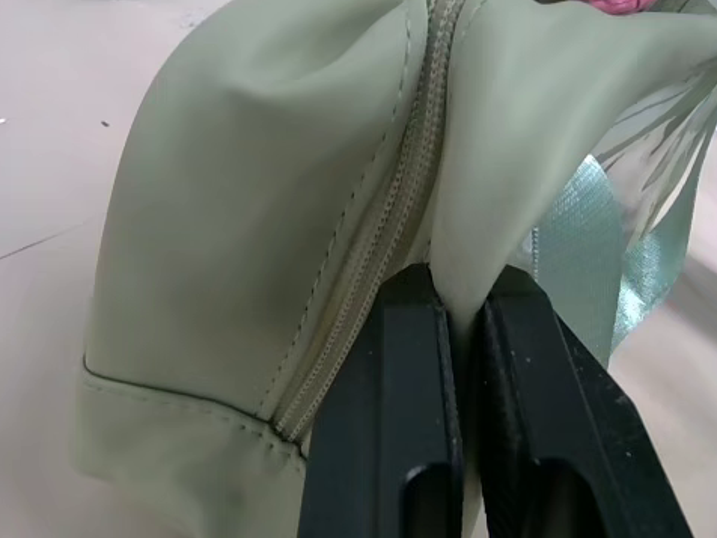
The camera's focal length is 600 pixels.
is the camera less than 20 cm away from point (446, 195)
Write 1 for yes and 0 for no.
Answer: 1
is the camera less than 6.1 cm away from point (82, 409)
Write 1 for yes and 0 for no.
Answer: 0
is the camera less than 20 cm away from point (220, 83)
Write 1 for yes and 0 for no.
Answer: 1
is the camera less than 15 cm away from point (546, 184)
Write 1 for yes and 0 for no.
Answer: 1
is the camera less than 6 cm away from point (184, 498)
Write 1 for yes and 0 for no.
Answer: 0
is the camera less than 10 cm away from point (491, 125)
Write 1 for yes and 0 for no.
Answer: 1
